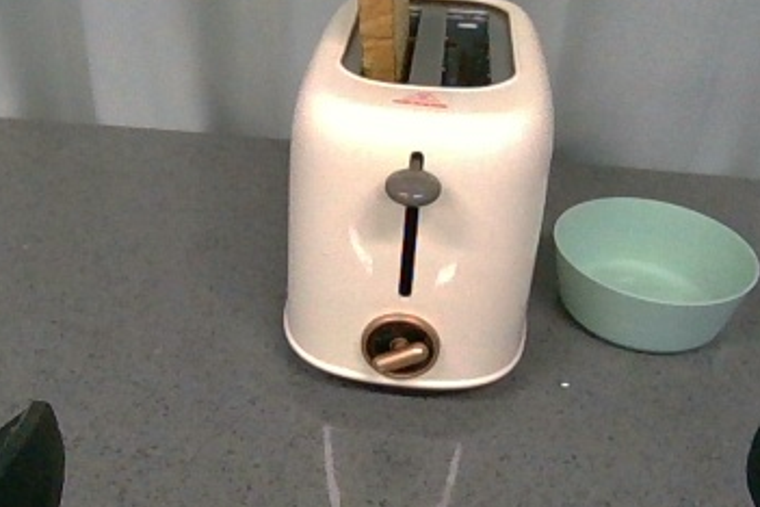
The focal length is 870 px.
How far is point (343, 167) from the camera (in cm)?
38.9
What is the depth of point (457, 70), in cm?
45.9
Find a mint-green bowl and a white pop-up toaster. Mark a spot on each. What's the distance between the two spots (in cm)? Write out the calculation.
Mint-green bowl: pixel (657, 276), depth ≈ 56.6 cm
White pop-up toaster: pixel (421, 174), depth ≈ 36.8 cm
Offset in the image plane ≈ 18.4 cm
Depth offset = 56.6 − 36.8 = 19.8 cm
Straight-line distance = √(offset in the image plane² + depth offset²) = √(18.4² + 19.8²) = 27.0 cm
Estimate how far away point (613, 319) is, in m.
0.49
